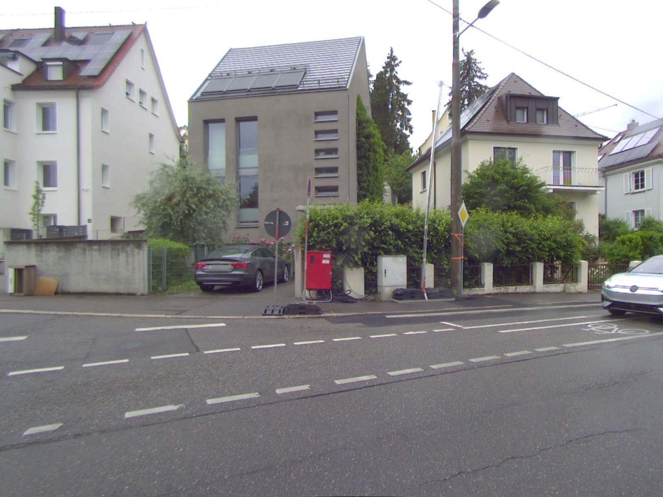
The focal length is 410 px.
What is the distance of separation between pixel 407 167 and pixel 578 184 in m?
13.3

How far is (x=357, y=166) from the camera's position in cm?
2088

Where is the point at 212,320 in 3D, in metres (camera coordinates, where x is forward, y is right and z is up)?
(8.06, -2.29, -1.34)

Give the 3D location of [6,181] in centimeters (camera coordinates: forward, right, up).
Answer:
(2309, -1740, 346)

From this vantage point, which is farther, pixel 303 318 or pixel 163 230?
pixel 163 230

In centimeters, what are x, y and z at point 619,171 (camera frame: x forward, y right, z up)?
(3280, 2421, 622)

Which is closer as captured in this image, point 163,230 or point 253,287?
point 253,287

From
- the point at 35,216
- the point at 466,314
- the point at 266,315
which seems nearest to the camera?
the point at 266,315

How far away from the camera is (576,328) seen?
761 cm

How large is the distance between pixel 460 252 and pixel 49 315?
10682 mm

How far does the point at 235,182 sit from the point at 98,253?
8583 millimetres

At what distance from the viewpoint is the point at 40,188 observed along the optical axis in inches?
905

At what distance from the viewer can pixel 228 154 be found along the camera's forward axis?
1959 cm

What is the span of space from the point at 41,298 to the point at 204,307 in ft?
14.1

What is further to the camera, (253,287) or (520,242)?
(520,242)

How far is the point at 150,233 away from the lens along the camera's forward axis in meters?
15.9

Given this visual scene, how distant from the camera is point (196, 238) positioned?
1519cm

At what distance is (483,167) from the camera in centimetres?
1913

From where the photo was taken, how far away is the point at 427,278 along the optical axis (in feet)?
40.2

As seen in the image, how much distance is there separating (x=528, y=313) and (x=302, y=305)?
5366mm

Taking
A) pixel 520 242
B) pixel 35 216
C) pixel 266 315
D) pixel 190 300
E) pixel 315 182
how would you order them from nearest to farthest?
pixel 266 315, pixel 190 300, pixel 520 242, pixel 315 182, pixel 35 216

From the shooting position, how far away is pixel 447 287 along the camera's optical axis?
12.4 metres

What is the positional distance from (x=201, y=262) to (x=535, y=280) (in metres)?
11.3
